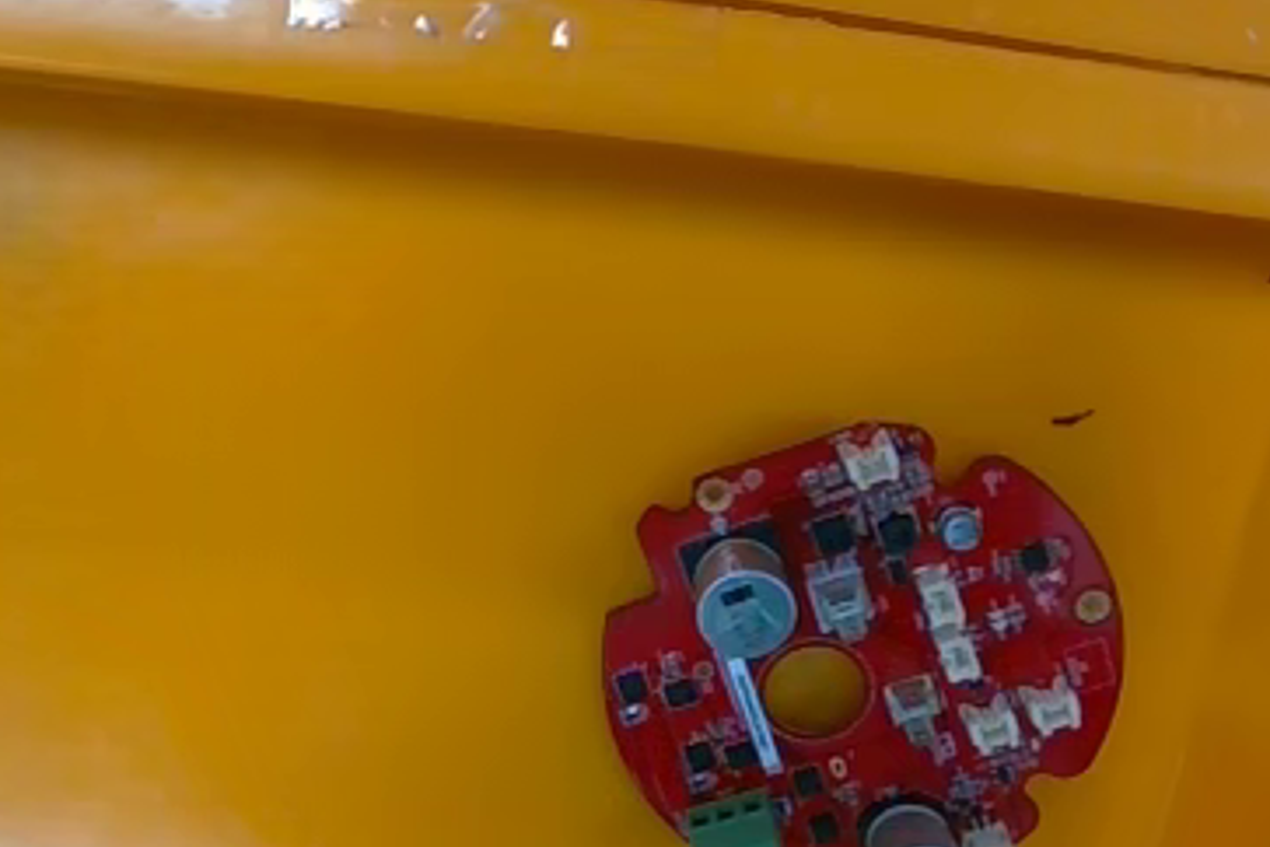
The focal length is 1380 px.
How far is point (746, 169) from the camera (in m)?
0.223
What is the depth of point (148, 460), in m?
0.231
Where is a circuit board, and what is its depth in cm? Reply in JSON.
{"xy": [984, 635], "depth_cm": 24.0}
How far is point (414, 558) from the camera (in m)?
0.241
